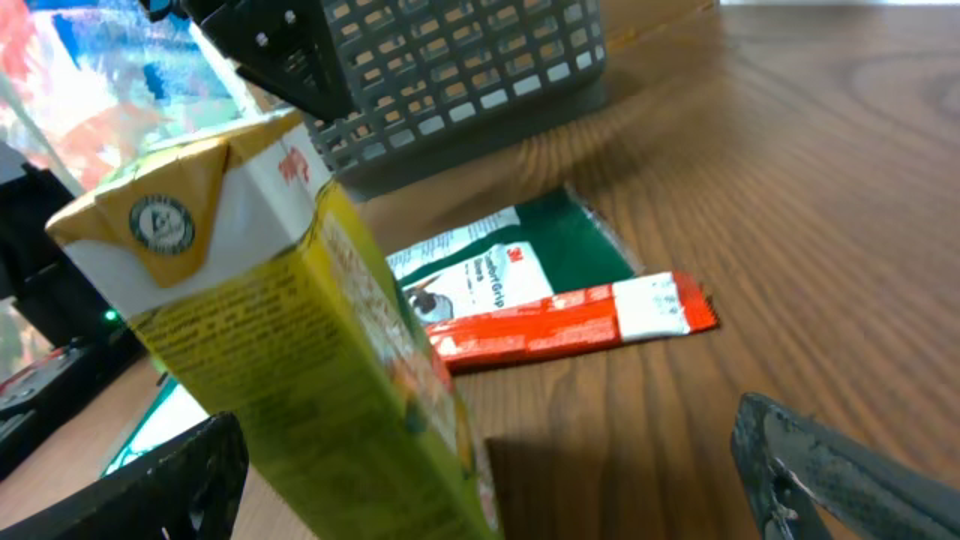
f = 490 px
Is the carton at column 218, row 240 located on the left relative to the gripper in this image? Yes
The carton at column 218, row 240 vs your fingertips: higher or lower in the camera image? Higher
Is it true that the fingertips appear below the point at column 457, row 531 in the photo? No
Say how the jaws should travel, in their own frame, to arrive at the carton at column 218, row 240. 45 mm left; 40 mm up; 7 mm forward
